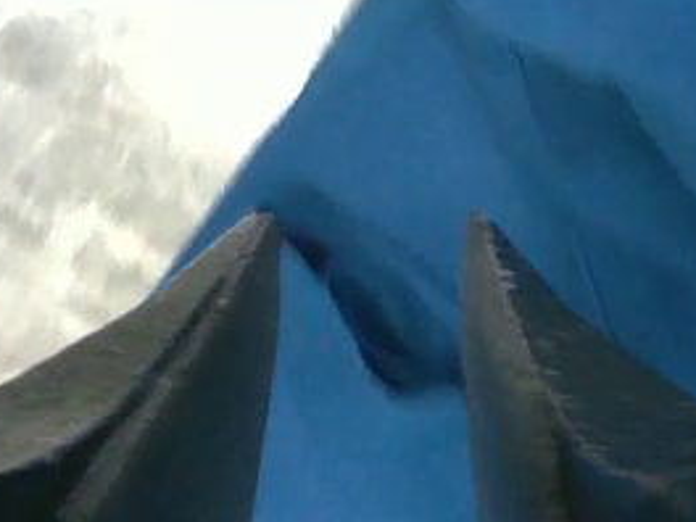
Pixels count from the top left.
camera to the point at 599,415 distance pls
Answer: About 81 mm.
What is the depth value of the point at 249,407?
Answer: About 120 mm.
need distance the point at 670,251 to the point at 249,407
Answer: About 119 mm.
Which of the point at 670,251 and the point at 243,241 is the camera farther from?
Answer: The point at 670,251.
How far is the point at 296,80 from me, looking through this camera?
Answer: About 224 mm.
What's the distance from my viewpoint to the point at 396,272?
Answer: About 223 mm.
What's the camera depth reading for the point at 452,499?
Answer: About 238 mm.
